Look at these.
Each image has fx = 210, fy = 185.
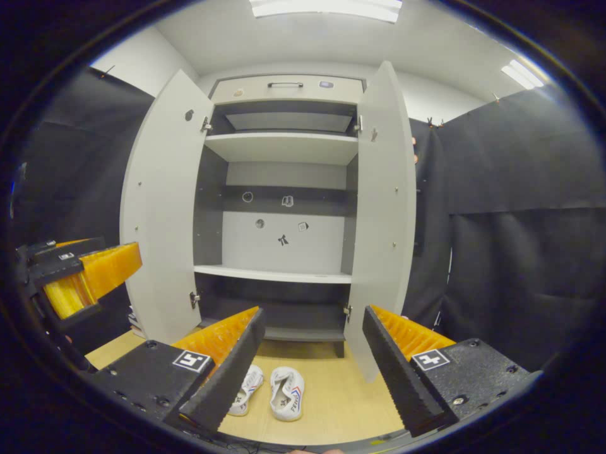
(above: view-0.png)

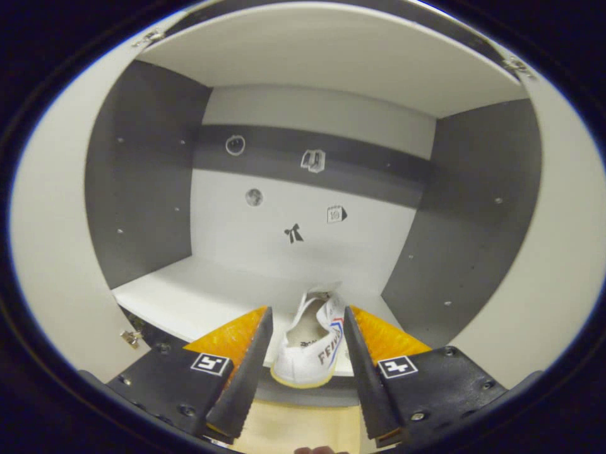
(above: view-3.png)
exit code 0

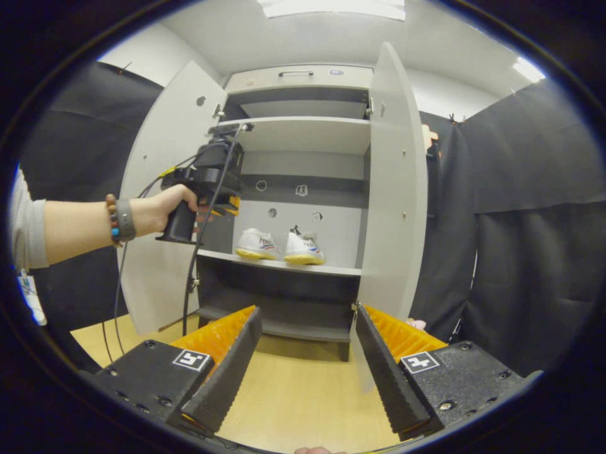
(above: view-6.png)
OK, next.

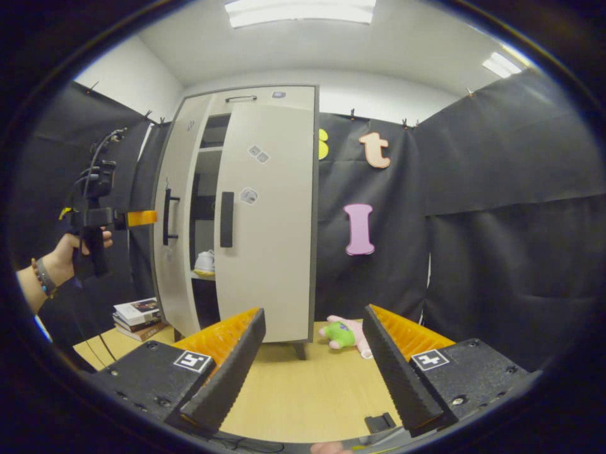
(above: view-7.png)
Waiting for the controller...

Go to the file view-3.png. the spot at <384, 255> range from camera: 42.1 cm
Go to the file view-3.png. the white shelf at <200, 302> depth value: 28.6 cm
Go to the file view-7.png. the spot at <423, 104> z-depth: 120.8 cm
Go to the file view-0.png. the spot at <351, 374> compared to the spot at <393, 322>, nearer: the spot at <393, 322>
